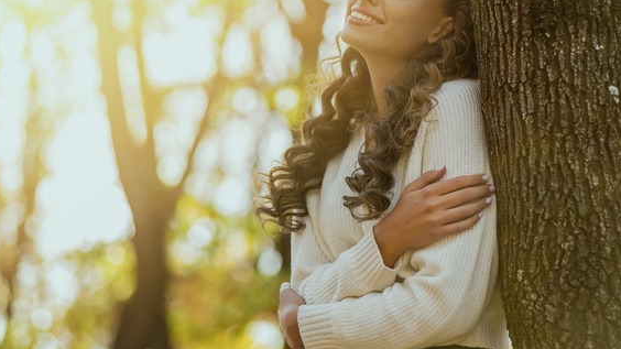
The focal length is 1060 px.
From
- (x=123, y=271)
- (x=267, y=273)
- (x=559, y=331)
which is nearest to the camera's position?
(x=559, y=331)

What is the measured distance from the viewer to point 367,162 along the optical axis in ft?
9.92

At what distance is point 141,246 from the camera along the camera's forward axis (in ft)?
30.9

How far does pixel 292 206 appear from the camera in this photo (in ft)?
11.2

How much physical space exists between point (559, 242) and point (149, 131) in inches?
303

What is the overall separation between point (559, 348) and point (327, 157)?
1156mm

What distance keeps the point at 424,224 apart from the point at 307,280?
0.56m

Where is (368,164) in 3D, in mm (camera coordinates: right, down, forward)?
(165, -28, 3022)

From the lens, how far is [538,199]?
2630 mm

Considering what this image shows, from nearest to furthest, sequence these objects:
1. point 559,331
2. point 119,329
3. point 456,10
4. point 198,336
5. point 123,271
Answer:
point 559,331, point 456,10, point 119,329, point 198,336, point 123,271

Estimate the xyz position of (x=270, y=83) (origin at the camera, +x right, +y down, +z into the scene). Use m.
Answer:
(-0.51, -1.15, 13.27)

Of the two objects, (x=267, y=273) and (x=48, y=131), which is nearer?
(x=267, y=273)

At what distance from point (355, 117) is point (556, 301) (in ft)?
3.64

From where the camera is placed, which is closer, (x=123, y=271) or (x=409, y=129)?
(x=409, y=129)

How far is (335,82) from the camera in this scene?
12.0ft

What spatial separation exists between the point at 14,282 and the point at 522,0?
16926 mm

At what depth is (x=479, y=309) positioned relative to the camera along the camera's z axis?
9.10 ft

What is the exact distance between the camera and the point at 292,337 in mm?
3193

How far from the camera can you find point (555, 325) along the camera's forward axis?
101 inches

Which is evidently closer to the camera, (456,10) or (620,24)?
(620,24)

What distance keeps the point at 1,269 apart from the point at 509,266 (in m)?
17.0

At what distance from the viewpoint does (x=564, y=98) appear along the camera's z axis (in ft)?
8.54

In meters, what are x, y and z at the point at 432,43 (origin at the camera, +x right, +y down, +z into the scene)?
(0.37, -0.40, 3.20)
